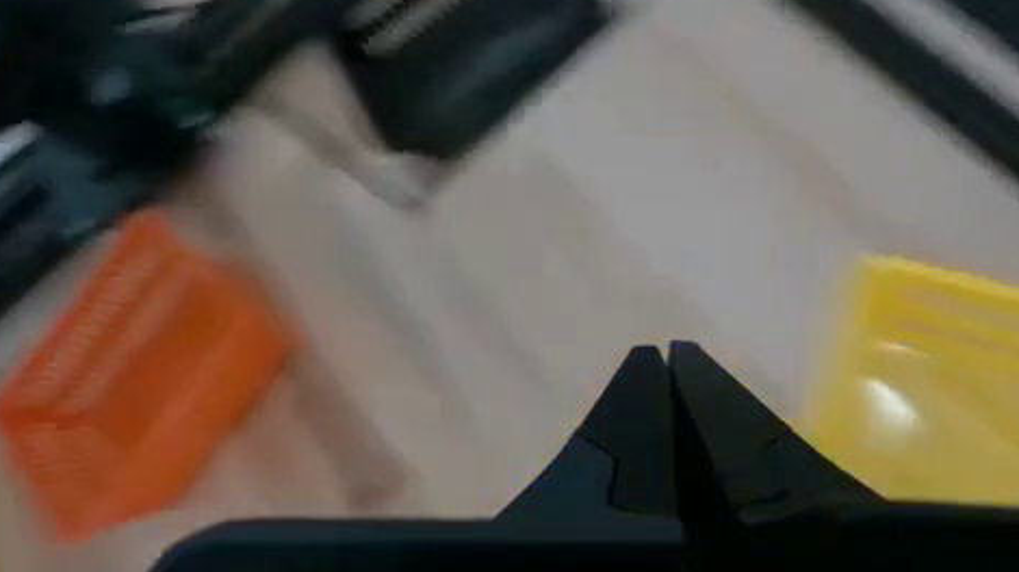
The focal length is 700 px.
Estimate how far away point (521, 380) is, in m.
0.359
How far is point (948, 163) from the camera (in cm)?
28.3
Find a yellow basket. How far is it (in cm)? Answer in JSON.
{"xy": [1007, 395], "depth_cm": 25.7}
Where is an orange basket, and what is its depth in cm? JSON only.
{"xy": [155, 362], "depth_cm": 43.7}
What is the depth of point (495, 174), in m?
0.348
